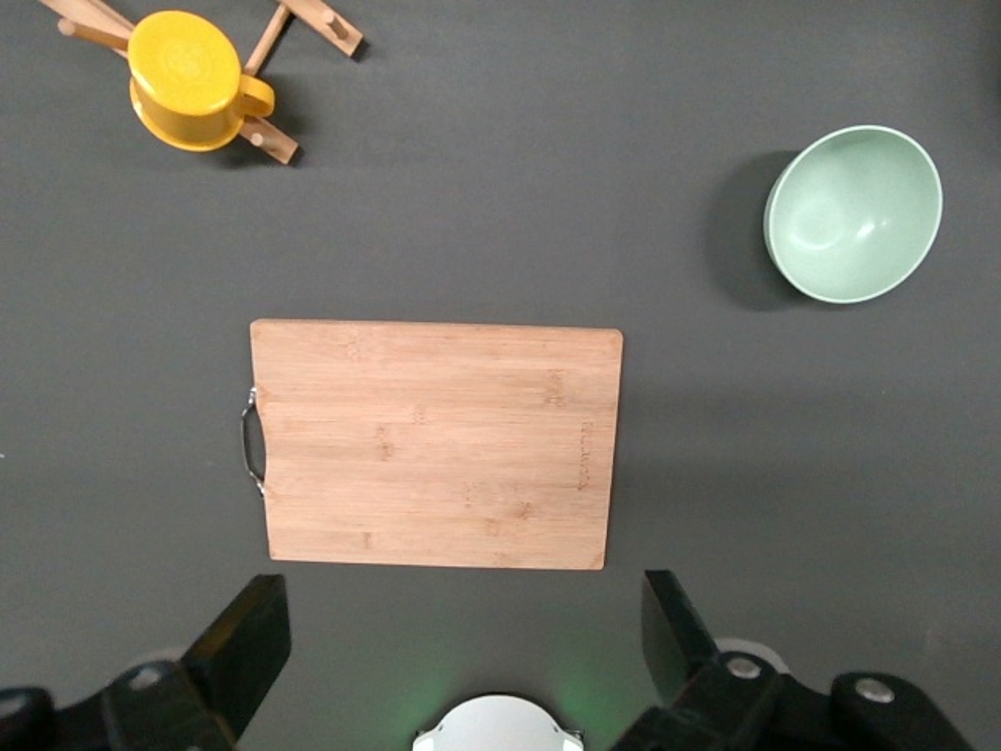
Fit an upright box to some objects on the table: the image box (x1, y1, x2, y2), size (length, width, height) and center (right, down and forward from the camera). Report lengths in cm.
light green bowl: [765, 125, 942, 304]; [12.9, 12.5, 4.9]; [28.4, -13.0, 49.8] cm

